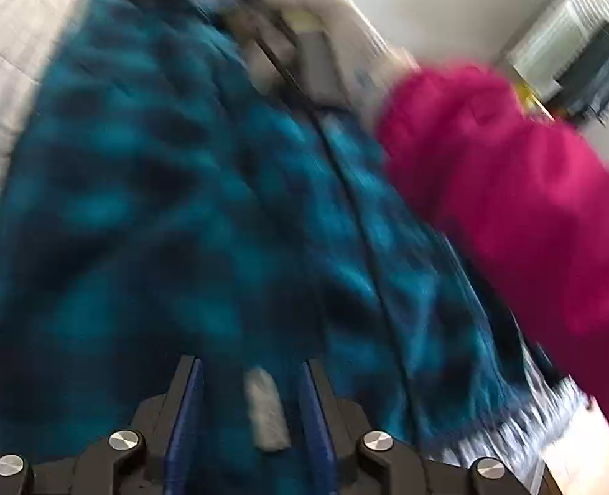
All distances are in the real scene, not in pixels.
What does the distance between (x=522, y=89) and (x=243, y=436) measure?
2.79m

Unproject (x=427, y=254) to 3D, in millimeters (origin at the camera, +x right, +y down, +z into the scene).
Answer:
(103, 5, 310)

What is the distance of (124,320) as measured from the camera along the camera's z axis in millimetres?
147

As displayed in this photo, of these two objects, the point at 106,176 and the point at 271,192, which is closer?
the point at 106,176

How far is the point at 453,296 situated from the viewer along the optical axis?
29.6 centimetres

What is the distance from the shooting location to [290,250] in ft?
0.74

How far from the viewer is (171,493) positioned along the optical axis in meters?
0.06

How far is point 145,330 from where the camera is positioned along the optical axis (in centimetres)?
15.0

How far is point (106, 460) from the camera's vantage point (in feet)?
0.20

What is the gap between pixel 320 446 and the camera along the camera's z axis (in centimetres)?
8.1

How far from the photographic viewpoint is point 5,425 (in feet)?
0.34

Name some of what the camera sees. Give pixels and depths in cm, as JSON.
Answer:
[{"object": "teal plaid fleece", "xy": [185, 226], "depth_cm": 18.7}, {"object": "small grey label", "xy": [265, 413], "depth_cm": 16.0}]

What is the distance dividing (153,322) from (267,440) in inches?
2.87

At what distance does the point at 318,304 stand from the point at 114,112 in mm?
166

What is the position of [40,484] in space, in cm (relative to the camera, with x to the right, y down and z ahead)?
(-5.4, 4.9, 5.4)

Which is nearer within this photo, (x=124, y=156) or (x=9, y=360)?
(x=9, y=360)

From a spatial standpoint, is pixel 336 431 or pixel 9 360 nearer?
pixel 336 431

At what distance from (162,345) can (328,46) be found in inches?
7.69
